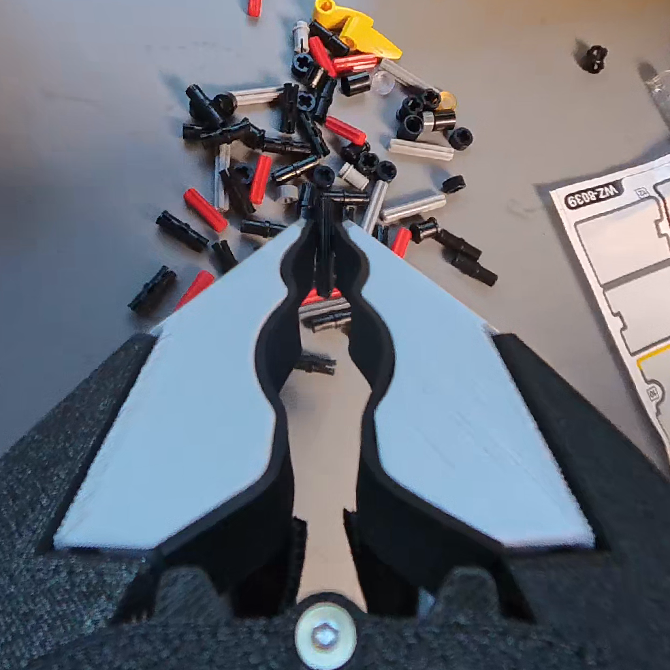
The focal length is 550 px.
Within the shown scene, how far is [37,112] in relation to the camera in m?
0.162

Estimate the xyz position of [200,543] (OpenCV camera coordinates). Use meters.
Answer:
(-0.016, 0.023, 0.067)

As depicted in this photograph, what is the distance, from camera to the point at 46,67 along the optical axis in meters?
0.164

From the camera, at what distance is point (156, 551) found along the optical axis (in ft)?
0.215

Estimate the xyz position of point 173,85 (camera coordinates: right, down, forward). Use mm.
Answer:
(-54, -84, 172)

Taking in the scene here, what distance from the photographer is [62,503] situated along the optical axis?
70 millimetres

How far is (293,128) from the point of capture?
0.577 feet

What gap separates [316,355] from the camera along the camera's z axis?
173mm

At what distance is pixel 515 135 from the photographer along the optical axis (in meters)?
0.199

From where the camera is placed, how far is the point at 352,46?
18.4 centimetres

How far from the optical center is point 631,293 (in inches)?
7.82
